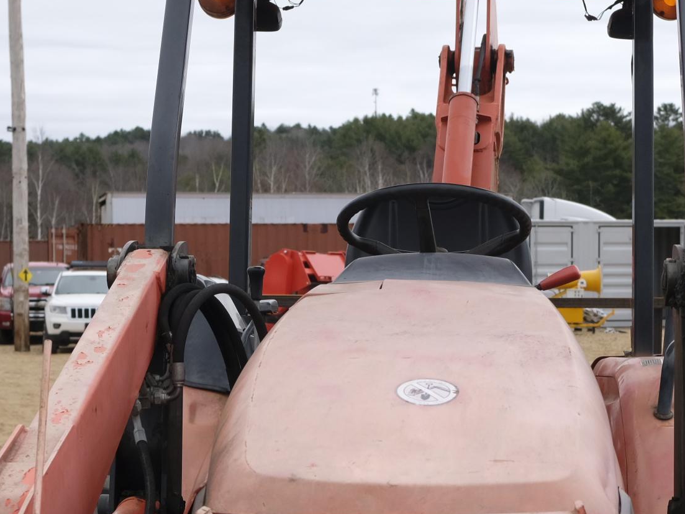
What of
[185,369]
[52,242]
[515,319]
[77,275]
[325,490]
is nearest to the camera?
[325,490]

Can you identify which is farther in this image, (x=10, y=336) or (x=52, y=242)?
(x=52, y=242)

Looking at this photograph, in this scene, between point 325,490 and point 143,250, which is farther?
point 143,250

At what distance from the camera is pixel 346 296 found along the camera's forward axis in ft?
12.0

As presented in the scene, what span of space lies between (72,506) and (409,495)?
675 mm

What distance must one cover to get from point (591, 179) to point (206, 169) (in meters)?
16.6

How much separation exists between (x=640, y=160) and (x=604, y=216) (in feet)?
136

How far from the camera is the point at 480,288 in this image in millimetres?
3707

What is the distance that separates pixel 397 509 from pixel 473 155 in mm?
6291

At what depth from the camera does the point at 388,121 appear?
255 feet

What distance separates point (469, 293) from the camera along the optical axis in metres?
3.64

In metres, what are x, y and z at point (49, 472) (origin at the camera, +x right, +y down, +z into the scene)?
(-0.52, 0.38, 2.81)

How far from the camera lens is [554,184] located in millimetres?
69309

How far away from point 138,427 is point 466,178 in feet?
16.8

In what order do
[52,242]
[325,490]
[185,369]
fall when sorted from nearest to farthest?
1. [325,490]
2. [185,369]
3. [52,242]

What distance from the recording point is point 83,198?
258ft

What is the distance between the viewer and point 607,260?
32907mm

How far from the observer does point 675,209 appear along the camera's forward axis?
54929 millimetres

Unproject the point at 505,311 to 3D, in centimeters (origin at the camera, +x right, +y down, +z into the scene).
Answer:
(37, 12, 352)

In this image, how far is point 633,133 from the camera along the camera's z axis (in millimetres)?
4767

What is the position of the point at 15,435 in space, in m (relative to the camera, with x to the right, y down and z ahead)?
(-0.62, 0.34, 3.02)

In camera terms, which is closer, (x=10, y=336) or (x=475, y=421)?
(x=475, y=421)

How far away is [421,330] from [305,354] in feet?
0.89
